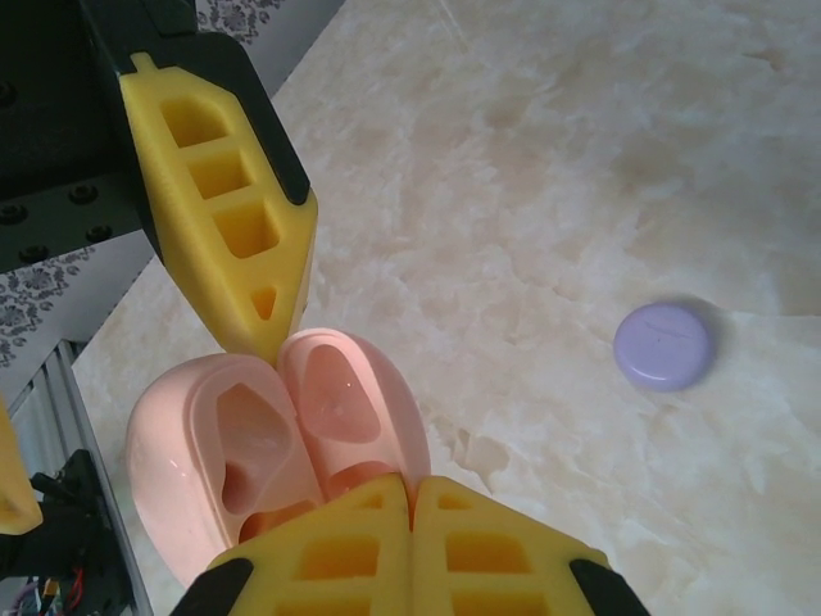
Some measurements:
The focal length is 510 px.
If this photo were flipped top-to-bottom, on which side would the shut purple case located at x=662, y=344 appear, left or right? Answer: Right.
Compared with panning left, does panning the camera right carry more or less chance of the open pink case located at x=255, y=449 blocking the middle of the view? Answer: Less.
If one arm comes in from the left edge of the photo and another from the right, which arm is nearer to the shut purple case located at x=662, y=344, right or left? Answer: Right.
